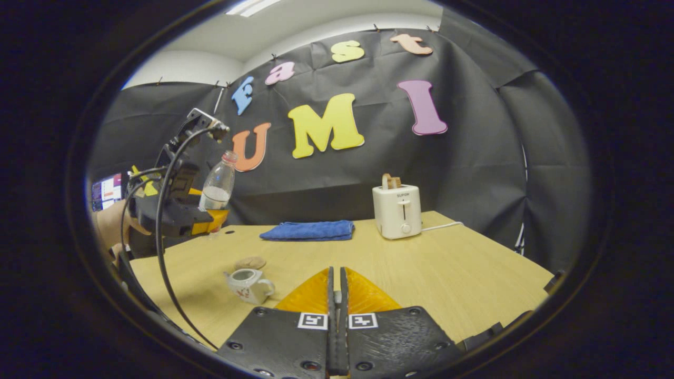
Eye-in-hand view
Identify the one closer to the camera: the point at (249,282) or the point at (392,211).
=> the point at (249,282)
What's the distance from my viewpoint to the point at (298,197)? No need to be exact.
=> 0.80 m
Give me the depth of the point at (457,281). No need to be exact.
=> 0.20 m
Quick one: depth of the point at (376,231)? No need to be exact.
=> 0.57 m
